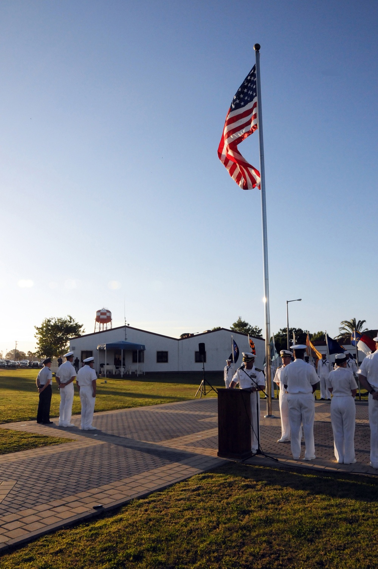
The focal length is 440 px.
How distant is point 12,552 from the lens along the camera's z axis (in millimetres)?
4207

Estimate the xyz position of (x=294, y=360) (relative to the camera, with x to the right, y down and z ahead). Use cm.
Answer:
(204, 147, 848)

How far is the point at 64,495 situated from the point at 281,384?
5420 mm

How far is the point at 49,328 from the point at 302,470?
238 ft

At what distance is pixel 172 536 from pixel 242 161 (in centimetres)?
1145

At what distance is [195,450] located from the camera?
8.86 m

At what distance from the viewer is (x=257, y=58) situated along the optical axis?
14.1m

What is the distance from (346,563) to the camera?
3805mm

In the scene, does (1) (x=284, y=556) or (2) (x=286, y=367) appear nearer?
(1) (x=284, y=556)

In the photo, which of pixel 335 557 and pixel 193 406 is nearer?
pixel 335 557

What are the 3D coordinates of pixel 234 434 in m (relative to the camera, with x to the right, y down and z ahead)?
(0.84, 2.77, 8.09)

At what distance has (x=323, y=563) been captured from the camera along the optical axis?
151 inches

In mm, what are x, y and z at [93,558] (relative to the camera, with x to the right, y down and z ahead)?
(-868, 2504, 4000)

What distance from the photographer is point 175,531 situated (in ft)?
15.0

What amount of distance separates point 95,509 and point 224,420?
3427mm

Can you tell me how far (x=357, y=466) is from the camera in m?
7.34

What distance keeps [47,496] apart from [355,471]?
4688 mm

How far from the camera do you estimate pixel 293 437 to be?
8055 mm

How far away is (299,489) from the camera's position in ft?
19.6

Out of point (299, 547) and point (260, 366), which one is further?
point (260, 366)

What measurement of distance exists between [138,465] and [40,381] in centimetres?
631

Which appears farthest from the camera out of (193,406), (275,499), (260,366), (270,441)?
(260,366)

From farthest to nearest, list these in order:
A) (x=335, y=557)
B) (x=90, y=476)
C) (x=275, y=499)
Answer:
(x=90, y=476)
(x=275, y=499)
(x=335, y=557)
